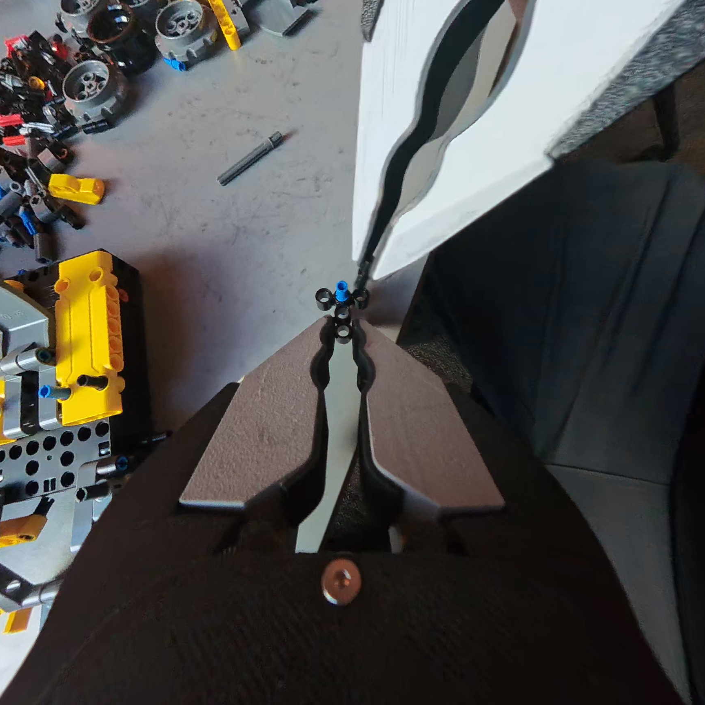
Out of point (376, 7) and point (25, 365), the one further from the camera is point (25, 365).
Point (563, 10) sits 0.071 metres from the camera.
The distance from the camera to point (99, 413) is 0.124 metres.
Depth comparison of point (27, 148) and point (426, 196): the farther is point (27, 148).
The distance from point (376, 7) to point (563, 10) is 0.046 metres.
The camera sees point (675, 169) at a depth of 0.240 metres.
